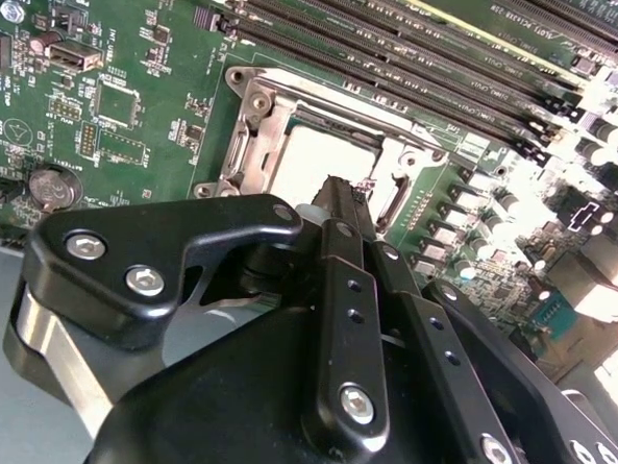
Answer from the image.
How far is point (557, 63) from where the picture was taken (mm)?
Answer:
165
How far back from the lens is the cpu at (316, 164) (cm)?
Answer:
18.0
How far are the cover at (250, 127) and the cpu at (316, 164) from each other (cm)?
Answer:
3.2
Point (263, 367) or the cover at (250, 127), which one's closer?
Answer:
point (263, 367)
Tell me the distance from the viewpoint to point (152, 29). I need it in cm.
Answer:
16.0
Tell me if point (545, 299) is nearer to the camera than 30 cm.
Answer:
yes
